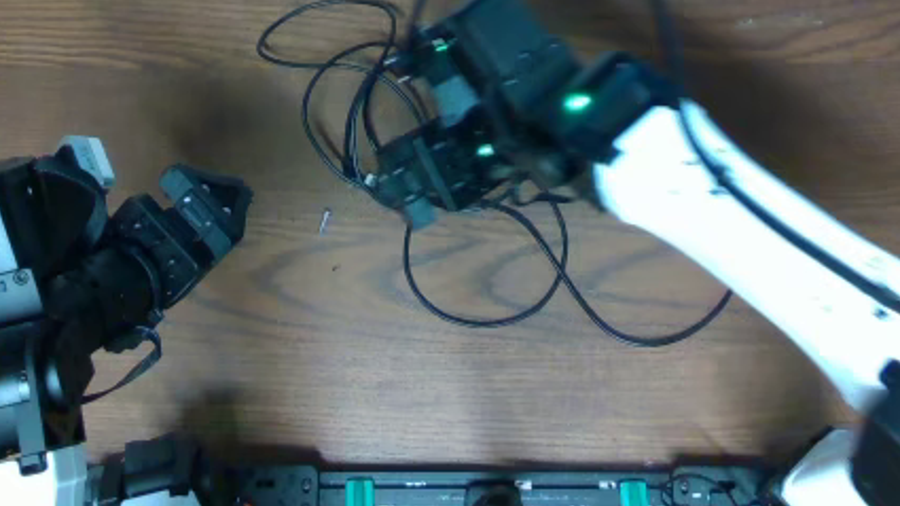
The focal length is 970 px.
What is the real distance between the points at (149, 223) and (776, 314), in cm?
36.9
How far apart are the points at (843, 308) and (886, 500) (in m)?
0.11
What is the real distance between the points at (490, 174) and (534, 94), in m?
0.11
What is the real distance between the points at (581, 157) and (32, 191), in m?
0.30
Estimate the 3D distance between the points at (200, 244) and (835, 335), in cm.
37.6
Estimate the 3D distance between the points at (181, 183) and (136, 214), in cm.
3.4
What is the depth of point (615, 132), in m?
0.53
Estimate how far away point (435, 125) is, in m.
0.69
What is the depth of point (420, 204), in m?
0.70
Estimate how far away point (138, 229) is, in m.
0.61
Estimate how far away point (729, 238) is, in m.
0.48
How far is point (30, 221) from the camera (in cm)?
52.5
